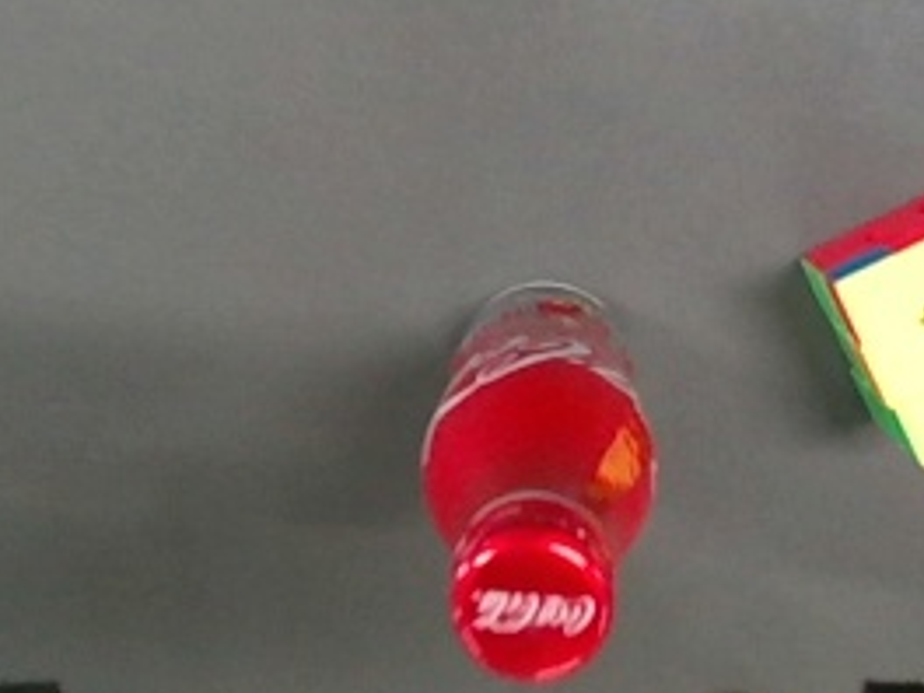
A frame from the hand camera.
### Quick check: width of the red cap? A rough figure will do.
3 cm.

### For my depth test, please say which of the red cap and the coke bottle is the farther object.
The coke bottle.

### What is the direct line distance between the coke bottle at (537, 442) and the red cap at (530, 600)? A rough figure will do.
5 cm.

